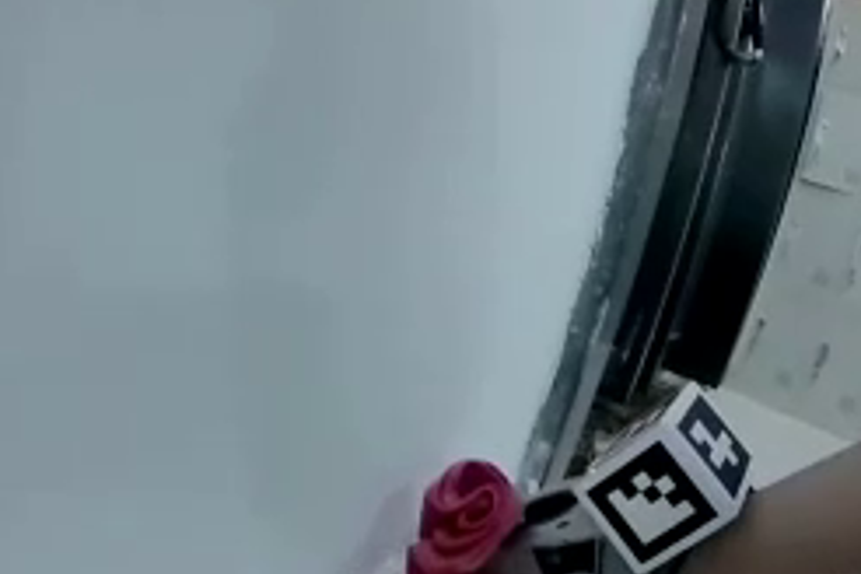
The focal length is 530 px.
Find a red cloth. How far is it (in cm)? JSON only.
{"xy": [474, 512], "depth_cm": 34.4}
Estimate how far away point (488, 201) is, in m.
0.327
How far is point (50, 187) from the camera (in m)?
0.150
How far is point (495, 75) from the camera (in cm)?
29.3
